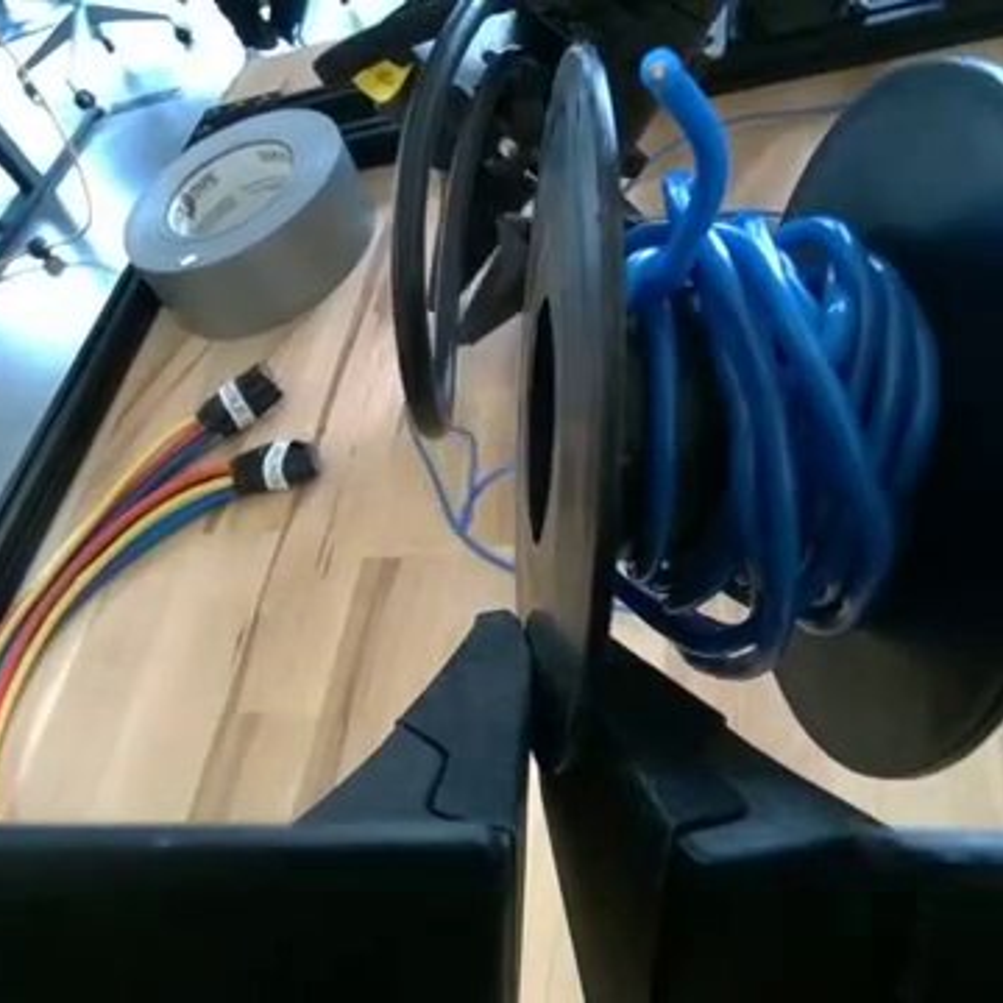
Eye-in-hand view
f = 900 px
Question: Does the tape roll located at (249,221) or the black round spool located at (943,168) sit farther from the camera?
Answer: the tape roll

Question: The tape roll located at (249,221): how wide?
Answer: ~12.3 centimeters

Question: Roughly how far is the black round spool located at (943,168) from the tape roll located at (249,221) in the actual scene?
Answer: ~41.9 centimeters

